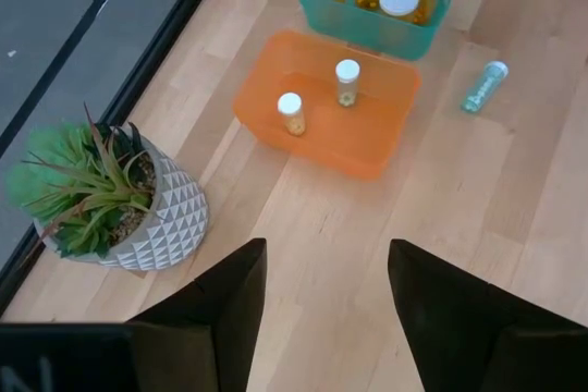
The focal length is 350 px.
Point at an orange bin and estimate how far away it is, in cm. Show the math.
Location: (348, 141)
Edge pixels: (251, 72), (402, 128)
Size in pixels = √((402 - 251)² + (128 - 72)²) = 161 px
Actual size ≈ 19.4 cm
Distance = focal length × actual size / size in pixels = 350 × 19.4 / 161 = 42.2 cm
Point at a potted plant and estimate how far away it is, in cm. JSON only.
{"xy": [113, 203], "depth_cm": 29.4}
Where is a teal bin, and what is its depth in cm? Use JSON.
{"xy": [394, 37], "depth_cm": 43.5}
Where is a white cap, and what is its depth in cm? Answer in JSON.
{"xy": [348, 66], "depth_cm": 39.7}
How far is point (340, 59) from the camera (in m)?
0.420
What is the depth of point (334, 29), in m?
0.474
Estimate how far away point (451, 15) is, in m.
0.474
